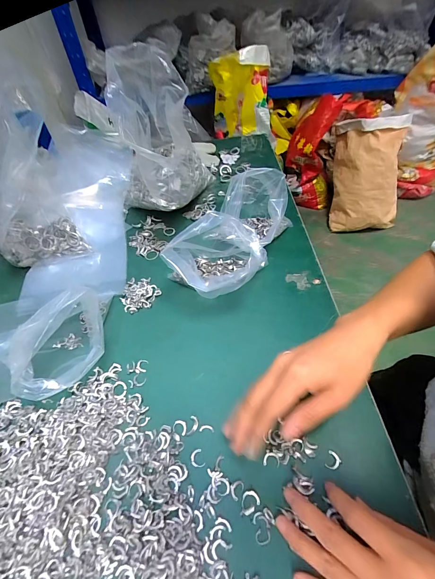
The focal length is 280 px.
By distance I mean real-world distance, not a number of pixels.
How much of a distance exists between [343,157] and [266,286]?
1.361 m

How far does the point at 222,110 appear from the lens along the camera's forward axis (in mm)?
1464

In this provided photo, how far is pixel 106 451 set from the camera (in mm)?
272

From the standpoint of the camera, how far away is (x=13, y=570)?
0.729 ft

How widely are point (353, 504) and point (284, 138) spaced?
1836mm

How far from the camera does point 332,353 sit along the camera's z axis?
0.236 m

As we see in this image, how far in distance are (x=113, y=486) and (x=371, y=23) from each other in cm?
207.3

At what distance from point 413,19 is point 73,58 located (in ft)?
5.355

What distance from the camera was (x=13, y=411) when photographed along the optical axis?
0.306 meters

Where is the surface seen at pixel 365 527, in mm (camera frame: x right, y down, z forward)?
(102, 164, 196)

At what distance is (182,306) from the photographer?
0.378 metres

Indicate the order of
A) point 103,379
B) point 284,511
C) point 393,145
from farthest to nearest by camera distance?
point 393,145 → point 103,379 → point 284,511

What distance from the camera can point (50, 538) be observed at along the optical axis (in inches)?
9.11

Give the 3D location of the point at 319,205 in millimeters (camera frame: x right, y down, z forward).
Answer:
(615, -507, 1716)

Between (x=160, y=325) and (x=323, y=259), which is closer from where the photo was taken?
(x=160, y=325)

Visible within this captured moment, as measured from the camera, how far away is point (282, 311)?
0.365 m

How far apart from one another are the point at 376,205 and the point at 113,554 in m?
1.620

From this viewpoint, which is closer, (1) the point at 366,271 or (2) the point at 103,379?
(2) the point at 103,379

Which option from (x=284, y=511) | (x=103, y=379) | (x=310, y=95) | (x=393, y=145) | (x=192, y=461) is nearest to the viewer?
(x=284, y=511)

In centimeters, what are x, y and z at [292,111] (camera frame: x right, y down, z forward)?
(44.1, -104.1, 166.2)

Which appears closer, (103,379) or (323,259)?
(103,379)

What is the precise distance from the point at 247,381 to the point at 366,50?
1921mm

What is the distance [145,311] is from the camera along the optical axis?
0.381 m
